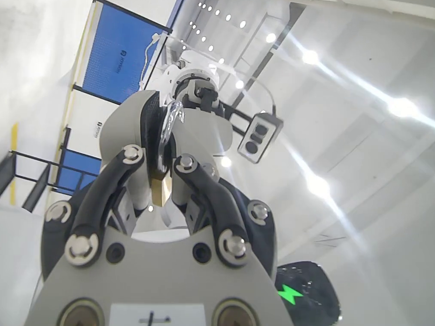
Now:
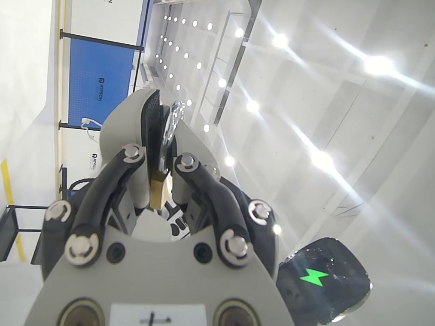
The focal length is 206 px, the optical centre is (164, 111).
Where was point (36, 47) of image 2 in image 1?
[79, 9]
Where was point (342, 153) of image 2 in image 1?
[340, 185]
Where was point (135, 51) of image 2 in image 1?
[163, 32]
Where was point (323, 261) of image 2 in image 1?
[300, 282]
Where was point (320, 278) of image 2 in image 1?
[294, 297]
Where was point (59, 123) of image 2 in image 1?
[73, 85]
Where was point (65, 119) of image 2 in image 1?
[79, 82]
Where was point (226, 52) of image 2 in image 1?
[252, 54]
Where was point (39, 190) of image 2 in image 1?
[42, 143]
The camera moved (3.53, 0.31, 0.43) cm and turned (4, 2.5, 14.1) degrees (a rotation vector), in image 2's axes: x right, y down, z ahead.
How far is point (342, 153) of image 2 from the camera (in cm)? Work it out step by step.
Same point in image 1: (340, 185)
Lens distortion: too large to triangulate
Estimated depth ≈ 682.1 cm
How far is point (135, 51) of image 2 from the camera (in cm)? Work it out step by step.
Same point in image 1: (163, 32)
Lens distortion: small
Without the rotation = (163, 32) rotated by (-4, -2.5, -14.1) degrees = (137, 51)
Disparity in x = 137 − 135 = 2 px, too small to triangulate
Estimated depth ≈ 331.2 cm
